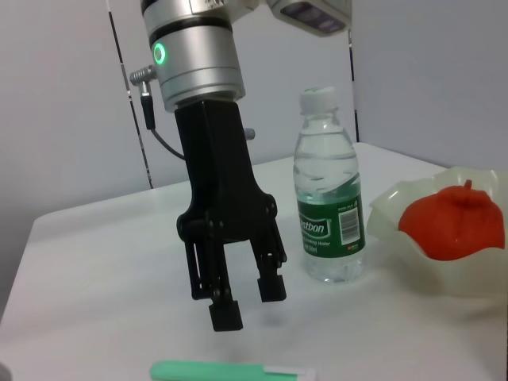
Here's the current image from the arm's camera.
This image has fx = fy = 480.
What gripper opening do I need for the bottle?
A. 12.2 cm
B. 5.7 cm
B
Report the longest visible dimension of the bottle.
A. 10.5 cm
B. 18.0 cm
B
